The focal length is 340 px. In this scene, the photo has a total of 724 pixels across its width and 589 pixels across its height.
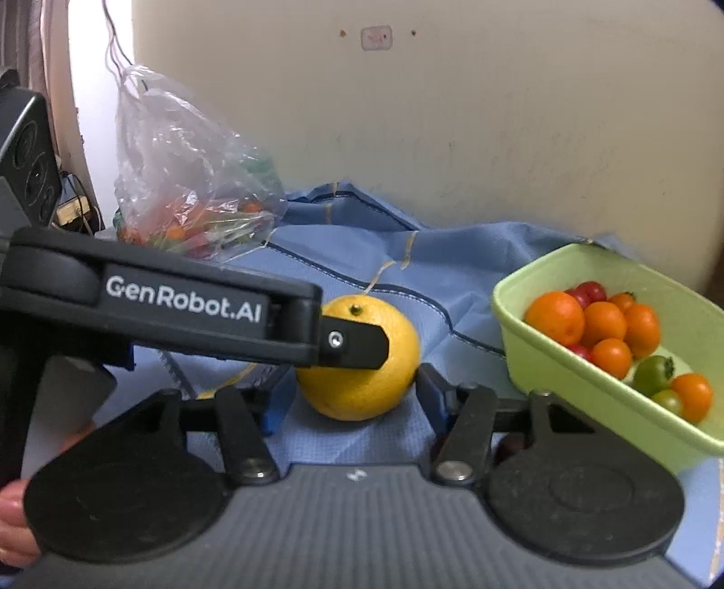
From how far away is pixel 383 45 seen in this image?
0.220 meters

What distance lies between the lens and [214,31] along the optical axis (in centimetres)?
30.7

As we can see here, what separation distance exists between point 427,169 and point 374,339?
0.197m

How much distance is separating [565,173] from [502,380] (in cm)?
15.1

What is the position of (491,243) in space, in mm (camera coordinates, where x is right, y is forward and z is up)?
(100, 236, 37)

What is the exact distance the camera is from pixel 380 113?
0.837 feet

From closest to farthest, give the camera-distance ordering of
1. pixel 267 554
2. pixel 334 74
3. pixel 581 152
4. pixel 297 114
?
pixel 267 554
pixel 581 152
pixel 334 74
pixel 297 114

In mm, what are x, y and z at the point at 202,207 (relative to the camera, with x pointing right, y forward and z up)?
(-167, 330, 92)

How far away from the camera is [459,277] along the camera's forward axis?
0.244m

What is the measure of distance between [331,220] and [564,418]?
30.0 cm

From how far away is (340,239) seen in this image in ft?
1.045

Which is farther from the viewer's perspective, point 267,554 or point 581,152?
point 581,152

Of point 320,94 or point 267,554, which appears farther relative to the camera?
point 320,94

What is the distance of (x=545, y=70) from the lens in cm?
16.5

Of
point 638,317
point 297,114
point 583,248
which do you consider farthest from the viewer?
point 297,114

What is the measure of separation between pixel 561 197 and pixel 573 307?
3.81 inches

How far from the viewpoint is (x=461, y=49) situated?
190 mm

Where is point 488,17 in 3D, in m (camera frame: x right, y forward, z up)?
(0.093, 0.165, 0.195)

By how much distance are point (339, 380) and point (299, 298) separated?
0.038 metres

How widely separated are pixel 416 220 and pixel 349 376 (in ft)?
0.665

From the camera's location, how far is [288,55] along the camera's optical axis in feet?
0.895

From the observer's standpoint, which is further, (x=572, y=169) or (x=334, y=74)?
(x=334, y=74)

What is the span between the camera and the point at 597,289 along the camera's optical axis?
0.631ft
